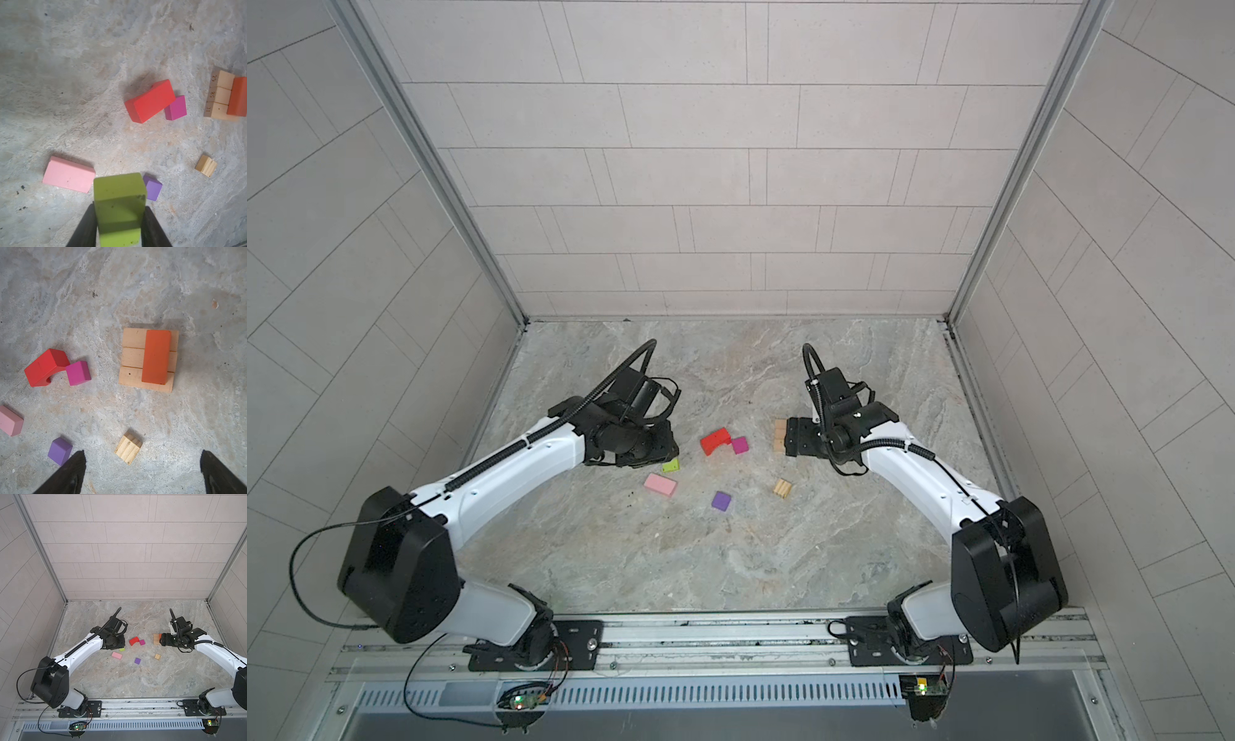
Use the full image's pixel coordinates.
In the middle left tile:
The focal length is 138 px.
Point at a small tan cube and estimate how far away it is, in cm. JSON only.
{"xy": [128, 447], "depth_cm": 19.6}
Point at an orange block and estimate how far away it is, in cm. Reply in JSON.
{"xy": [156, 357], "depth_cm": 16.7}
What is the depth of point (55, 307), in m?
0.237
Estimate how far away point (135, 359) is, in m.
0.190
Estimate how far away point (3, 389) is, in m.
0.275
